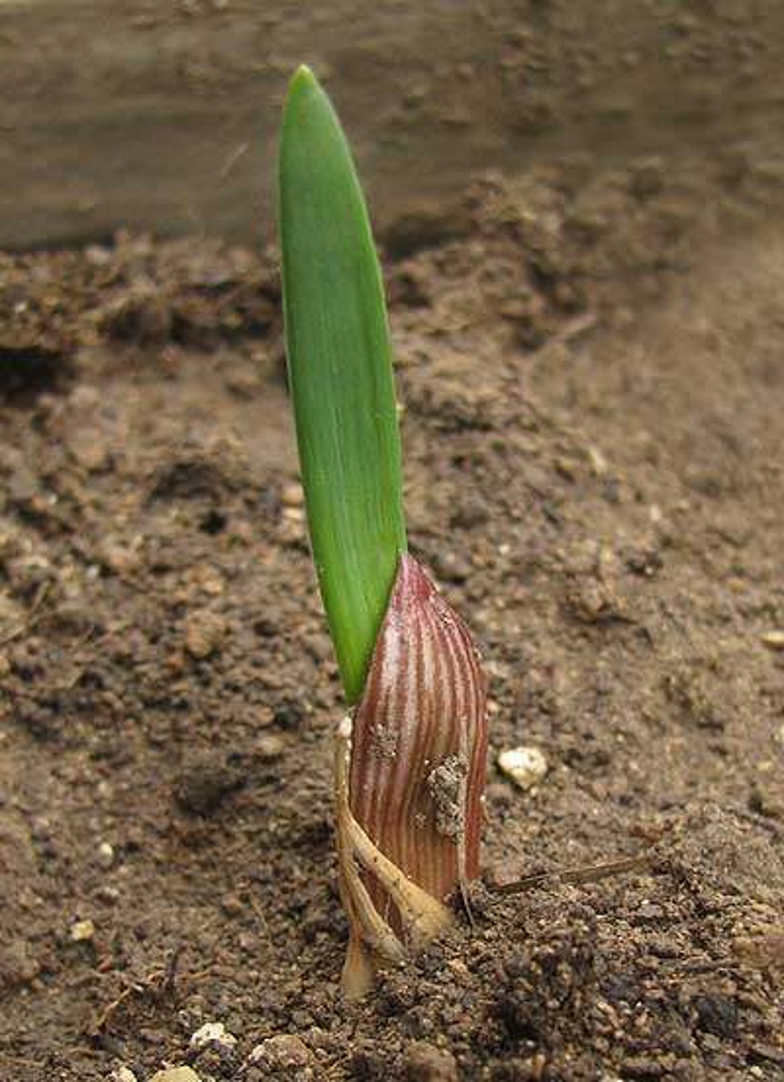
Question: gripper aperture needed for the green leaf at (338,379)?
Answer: 0.4 inches

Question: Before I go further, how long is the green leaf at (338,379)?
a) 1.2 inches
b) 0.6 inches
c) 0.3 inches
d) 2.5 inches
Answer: d)

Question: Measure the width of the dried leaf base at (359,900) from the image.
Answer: 0.3 inches

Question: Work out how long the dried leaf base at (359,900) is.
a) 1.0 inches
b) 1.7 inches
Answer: a)

